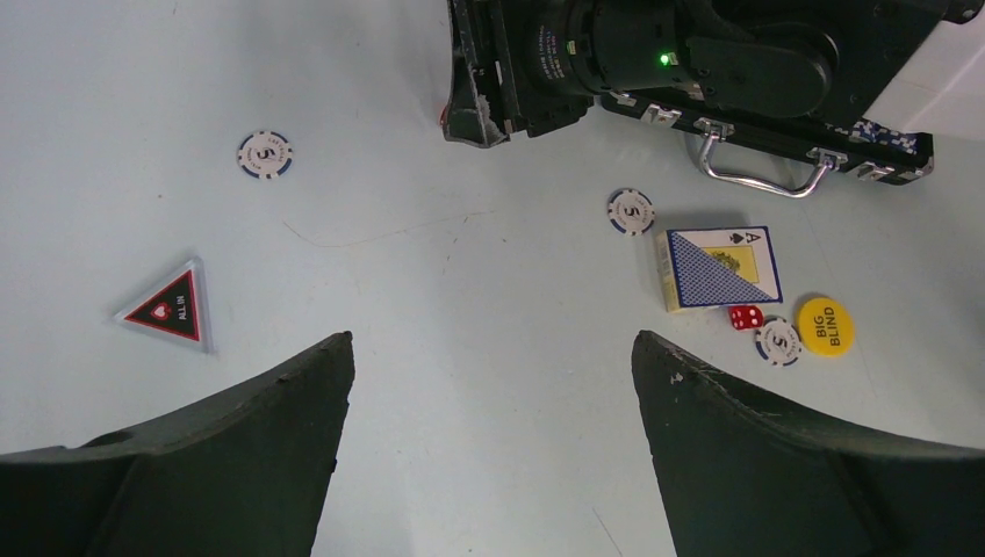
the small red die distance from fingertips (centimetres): 33
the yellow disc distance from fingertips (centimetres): 39
